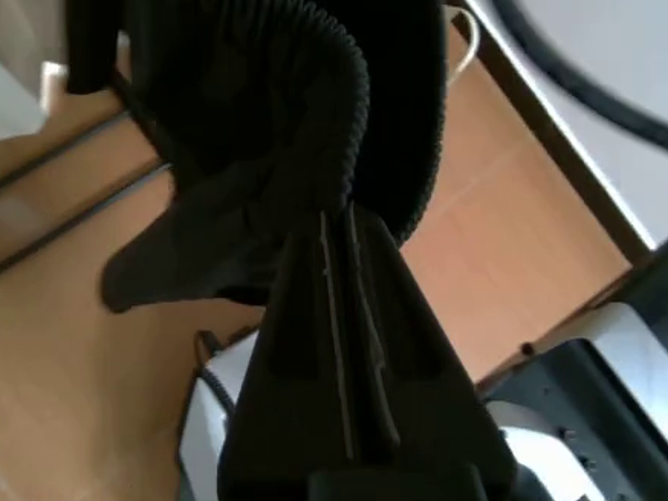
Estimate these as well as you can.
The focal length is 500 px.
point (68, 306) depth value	1077mm
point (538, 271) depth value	1465mm
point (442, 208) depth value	1408mm
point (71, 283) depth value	1086mm
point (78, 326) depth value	1077mm
